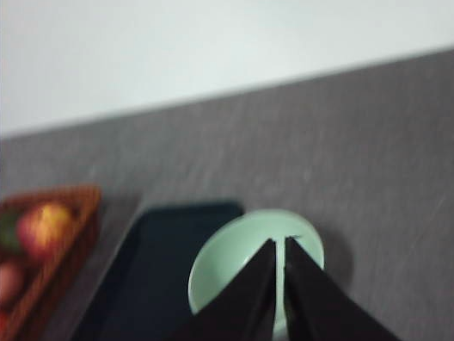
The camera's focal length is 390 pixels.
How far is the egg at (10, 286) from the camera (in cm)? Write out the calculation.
True size ≈ 5.0 cm
Opposite edges: (10, 263), (10, 302)
Size in pixels = 302 - 263 = 39 px
Depth = focal length * true size / size in pixels = 390 * 5.0 / 39 = 50.0 cm
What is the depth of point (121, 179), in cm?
65.5
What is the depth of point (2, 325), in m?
0.415
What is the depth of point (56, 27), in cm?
74.3
